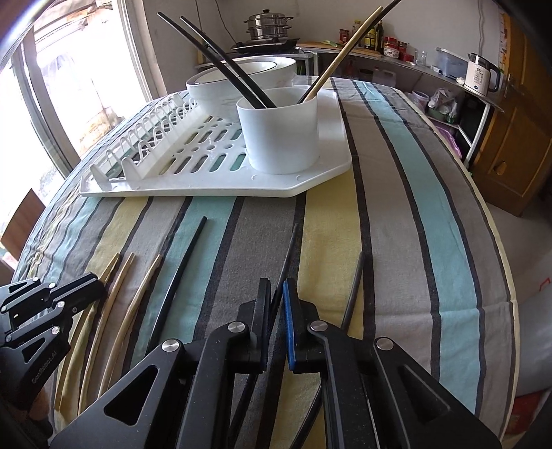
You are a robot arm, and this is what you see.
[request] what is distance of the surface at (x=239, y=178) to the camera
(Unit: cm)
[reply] 18.0 cm
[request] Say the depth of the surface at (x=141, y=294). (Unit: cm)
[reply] 13.3 cm
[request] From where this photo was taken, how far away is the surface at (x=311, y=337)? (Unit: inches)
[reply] 3.0 in
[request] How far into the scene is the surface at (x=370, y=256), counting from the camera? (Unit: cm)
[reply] 13.9 cm
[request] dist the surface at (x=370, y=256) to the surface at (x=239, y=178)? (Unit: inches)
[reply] 4.9 in
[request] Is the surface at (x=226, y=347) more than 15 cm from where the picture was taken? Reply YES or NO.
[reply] NO
